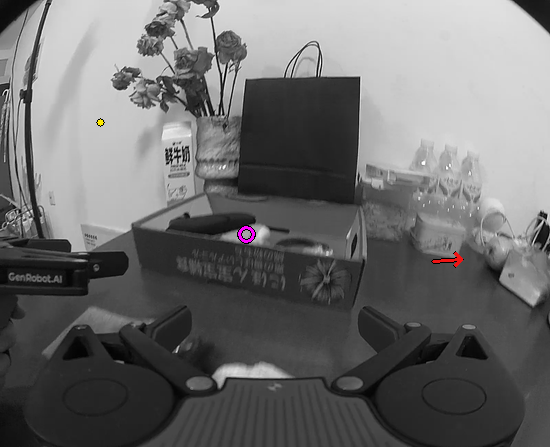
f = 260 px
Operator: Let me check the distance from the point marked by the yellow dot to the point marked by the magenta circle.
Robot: 93.0 cm.
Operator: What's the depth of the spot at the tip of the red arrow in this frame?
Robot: 42.9 cm.
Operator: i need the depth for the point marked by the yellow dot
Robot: 76.2 cm.
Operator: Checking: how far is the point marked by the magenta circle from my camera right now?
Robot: 35.2 cm.
